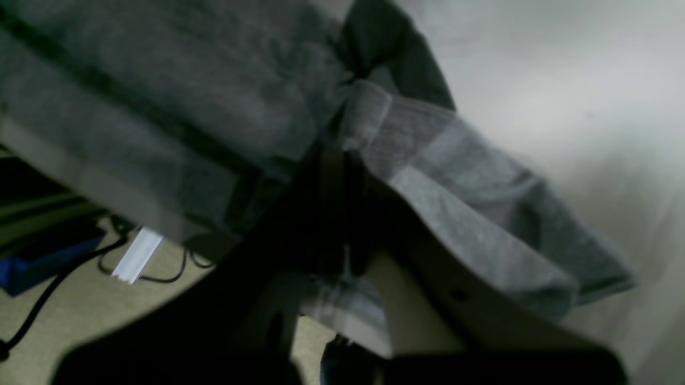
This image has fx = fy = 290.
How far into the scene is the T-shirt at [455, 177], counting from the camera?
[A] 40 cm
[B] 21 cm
[B]

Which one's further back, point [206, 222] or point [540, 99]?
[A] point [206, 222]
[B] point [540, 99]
[B]

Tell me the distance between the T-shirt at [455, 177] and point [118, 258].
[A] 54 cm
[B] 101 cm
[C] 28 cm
[B]

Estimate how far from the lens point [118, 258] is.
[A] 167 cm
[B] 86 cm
[B]

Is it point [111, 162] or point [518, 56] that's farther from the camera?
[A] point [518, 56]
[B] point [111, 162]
[A]

